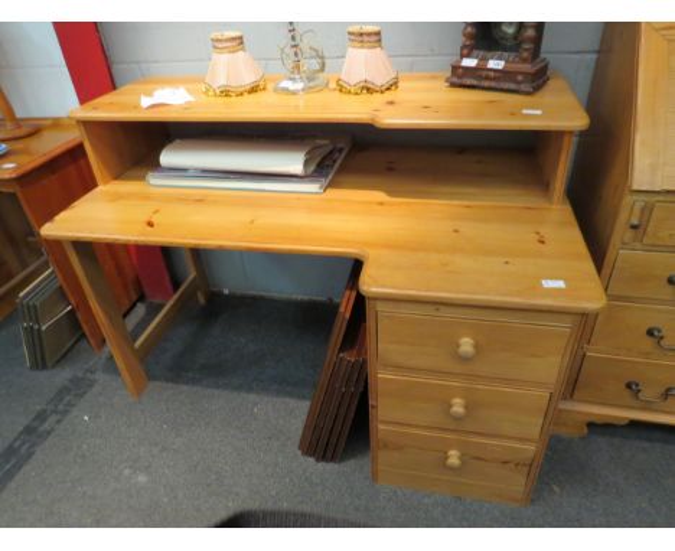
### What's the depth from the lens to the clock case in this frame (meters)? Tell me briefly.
1.65 m or so.

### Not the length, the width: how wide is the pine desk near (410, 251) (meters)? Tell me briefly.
Roughly 1.34 m.

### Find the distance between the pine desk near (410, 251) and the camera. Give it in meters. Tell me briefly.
1.45 m from the camera.

